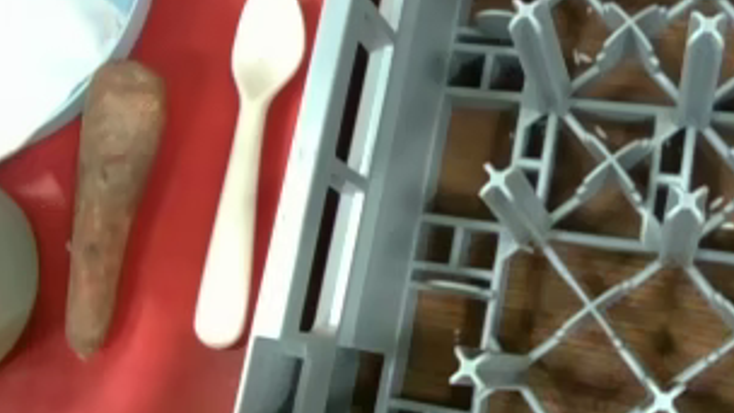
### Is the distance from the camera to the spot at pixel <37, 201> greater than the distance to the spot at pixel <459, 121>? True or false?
true

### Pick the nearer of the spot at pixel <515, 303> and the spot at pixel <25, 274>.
spot at pixel <515, 303>

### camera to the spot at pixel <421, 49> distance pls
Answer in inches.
11.4

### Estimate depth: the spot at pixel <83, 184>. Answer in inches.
13.7

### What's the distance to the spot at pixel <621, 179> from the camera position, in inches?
10.8

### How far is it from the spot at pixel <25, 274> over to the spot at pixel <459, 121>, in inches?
7.7

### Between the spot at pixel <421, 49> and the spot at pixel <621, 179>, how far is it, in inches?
3.5

